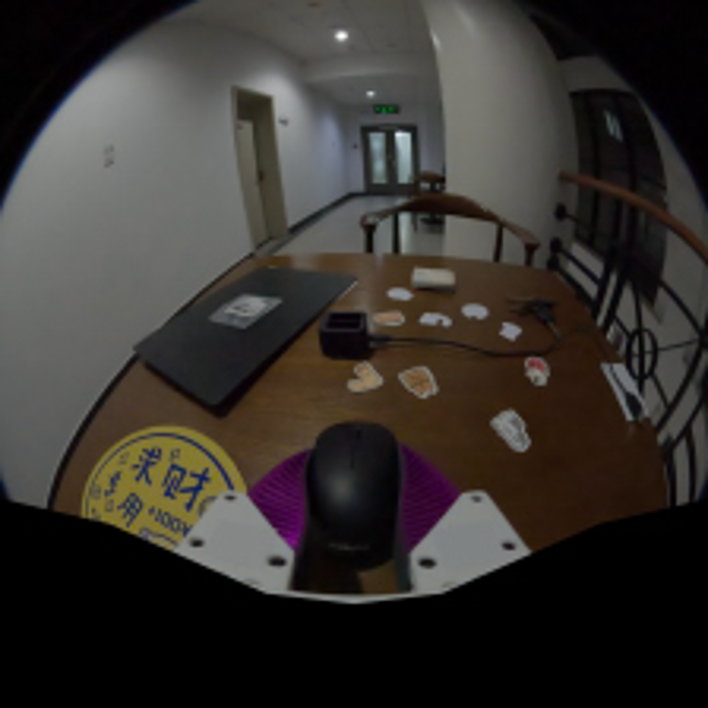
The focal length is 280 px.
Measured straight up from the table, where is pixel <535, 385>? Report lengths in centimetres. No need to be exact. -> 0
